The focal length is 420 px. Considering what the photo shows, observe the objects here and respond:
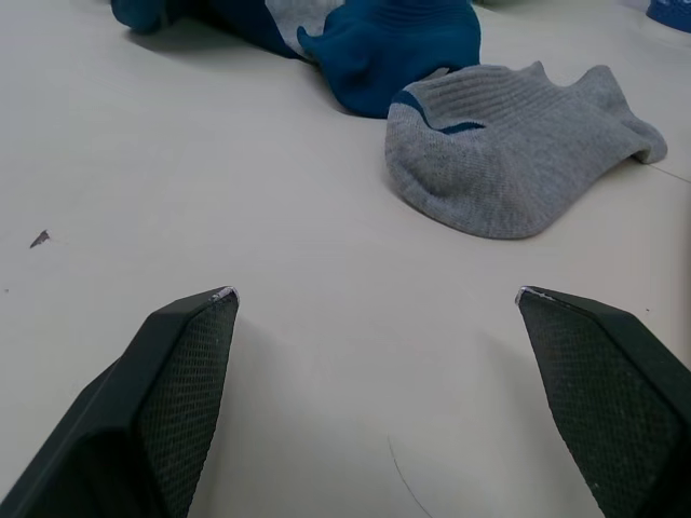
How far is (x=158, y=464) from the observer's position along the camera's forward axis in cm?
6.1

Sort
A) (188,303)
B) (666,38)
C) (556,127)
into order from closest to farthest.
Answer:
(188,303) → (556,127) → (666,38)

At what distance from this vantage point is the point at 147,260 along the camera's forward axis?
122mm

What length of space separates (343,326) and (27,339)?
0.079 m

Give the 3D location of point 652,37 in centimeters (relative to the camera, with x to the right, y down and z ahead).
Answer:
(32.1, -22.9, 43.5)

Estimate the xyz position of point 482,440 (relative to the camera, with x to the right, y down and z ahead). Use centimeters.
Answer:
(3.3, 4.5, 10.2)

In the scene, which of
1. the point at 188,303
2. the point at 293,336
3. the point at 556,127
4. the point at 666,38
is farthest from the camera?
the point at 666,38

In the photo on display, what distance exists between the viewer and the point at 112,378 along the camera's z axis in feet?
0.201

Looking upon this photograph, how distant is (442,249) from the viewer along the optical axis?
150 mm

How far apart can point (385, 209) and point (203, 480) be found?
107mm

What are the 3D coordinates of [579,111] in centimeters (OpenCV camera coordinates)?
(11.9, -7.4, 21.2)

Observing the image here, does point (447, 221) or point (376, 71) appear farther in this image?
point (376, 71)

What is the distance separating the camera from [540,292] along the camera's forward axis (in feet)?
0.312

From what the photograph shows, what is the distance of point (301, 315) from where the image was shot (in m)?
0.119

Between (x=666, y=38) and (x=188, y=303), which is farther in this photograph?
(x=666, y=38)

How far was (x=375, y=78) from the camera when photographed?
0.677 feet

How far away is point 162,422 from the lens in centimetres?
6.2

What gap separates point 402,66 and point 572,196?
3.94 inches

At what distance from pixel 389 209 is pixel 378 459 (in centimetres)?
9.1

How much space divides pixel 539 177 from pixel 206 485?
16.9cm

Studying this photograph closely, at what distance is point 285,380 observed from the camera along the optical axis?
0.347 ft

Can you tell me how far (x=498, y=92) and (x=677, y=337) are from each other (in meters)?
0.128

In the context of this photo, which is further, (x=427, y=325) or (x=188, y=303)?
(x=427, y=325)
